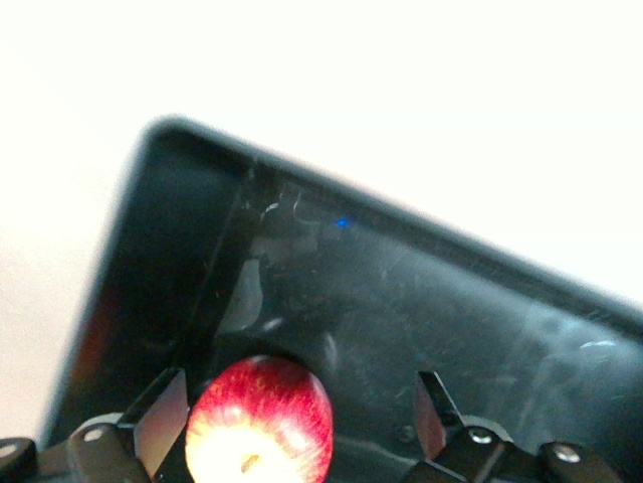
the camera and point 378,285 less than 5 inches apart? No
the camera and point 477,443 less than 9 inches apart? Yes
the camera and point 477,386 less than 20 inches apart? Yes
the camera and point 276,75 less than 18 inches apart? Yes
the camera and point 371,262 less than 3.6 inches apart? No
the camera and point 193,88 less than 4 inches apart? No
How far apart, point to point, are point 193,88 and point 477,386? 10 inches
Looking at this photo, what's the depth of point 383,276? 9 inches
